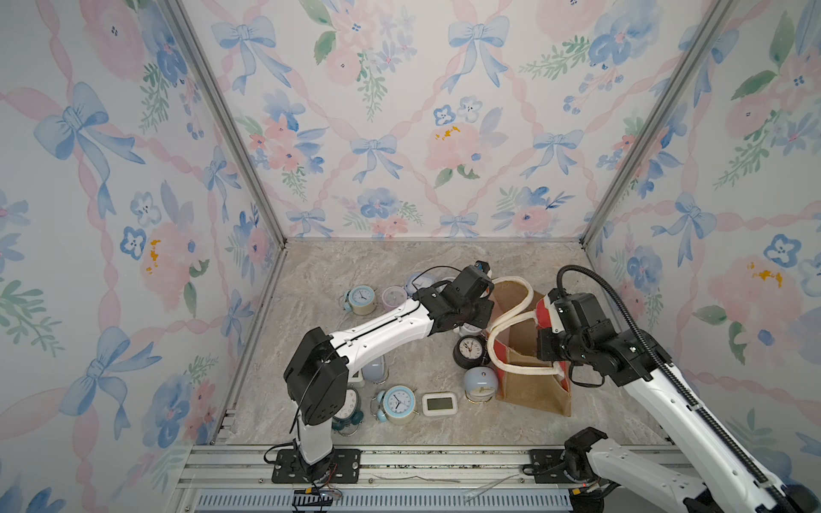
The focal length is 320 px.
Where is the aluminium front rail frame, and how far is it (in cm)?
(394, 470), 76.4 cm
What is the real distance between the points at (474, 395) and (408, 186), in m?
0.692
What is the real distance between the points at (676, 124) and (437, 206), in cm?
70.6
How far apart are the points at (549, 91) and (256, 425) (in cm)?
117.0
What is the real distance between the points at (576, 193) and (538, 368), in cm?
72.2
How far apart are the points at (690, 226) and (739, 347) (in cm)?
30.2
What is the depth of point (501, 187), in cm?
110.6
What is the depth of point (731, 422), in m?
0.690
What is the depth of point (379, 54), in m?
0.800
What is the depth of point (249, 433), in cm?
80.8
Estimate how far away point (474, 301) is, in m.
0.648
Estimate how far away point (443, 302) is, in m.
0.594
